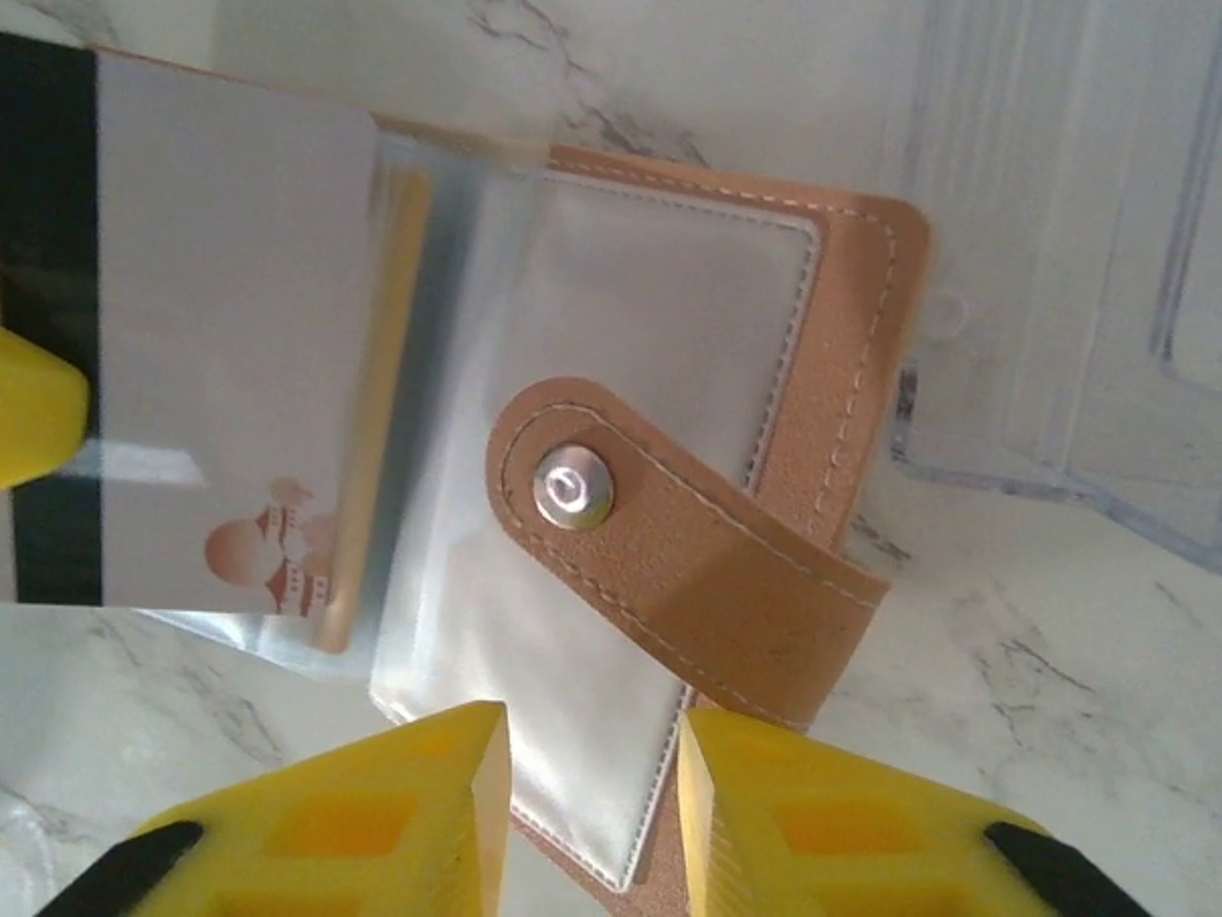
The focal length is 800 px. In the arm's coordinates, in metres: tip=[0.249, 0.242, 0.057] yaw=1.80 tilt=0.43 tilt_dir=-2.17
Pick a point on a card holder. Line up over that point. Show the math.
Card holder: pixel (701, 328)
Going straight down, the gripper lands at: (624, 700)
Gap right in the image ≈ 0.009 m
Gap up in the image ≈ 0.048 m
Image right, in the arm's axes = (cos(yaw), sin(yaw)) = (cos(1.80), sin(1.80)) = (-0.227, 0.974)
Image up, in the arm's axes = (-sin(yaw), cos(yaw)) = (-0.974, -0.227)
Move = gap right × image right + gap up × image up = 0.009 × (-0.227, 0.974) + 0.048 × (-0.974, -0.227) = (-0.049, -0.002) m
Target = tip + move = (0.249, 0.242) + (-0.049, -0.002) = (0.200, 0.240) m
Length of the move = √((-0.049)² + (-0.002)²) = 0.049 m
Lined up to begin with (within 0.02 m)? 0.049 ≥ 0.02, so no
